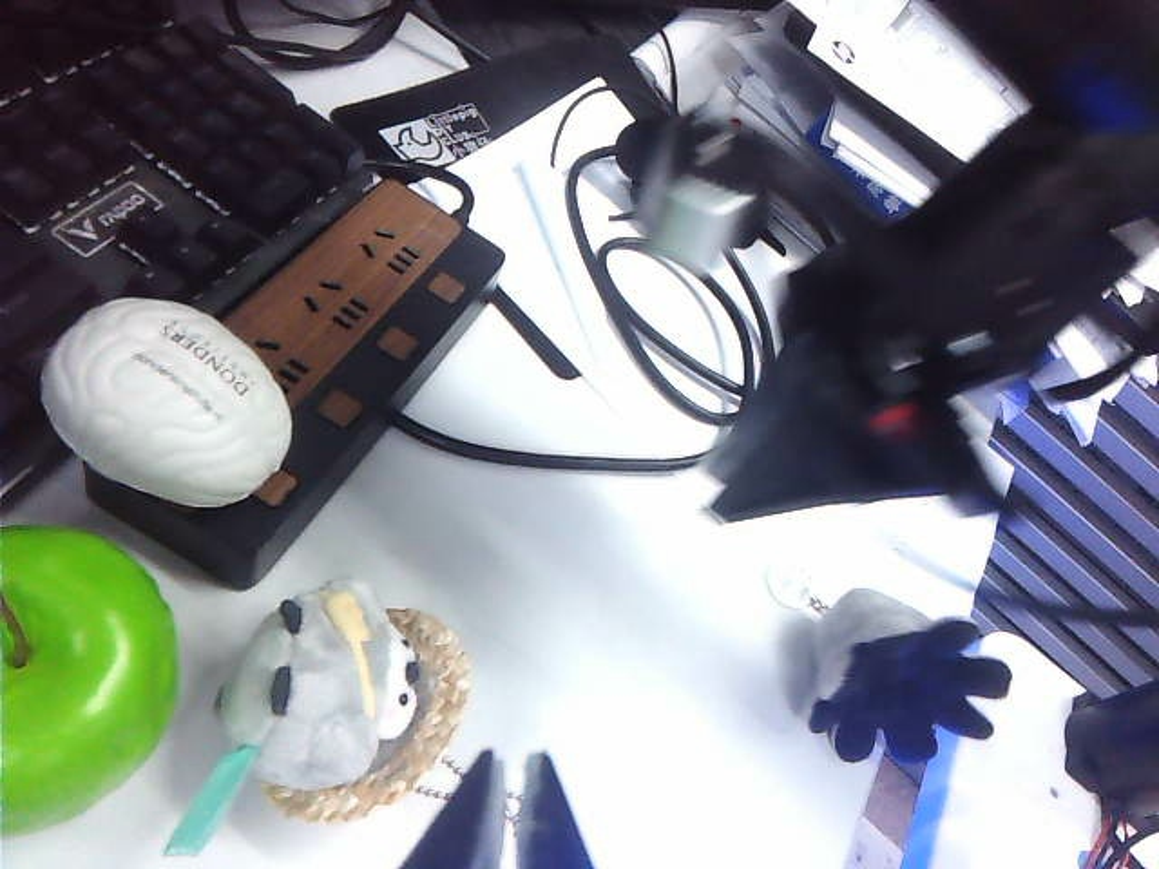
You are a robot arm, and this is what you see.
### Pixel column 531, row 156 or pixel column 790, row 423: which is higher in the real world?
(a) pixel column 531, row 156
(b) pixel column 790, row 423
b

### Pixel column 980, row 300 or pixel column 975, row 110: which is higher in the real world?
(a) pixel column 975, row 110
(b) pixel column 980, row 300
b

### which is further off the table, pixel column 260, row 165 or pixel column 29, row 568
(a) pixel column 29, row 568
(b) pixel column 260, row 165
a

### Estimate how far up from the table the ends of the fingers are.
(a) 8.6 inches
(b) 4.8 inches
a

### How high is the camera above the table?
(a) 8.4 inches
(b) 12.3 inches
b

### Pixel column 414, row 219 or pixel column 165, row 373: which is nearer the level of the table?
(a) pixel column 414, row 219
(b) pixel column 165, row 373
a

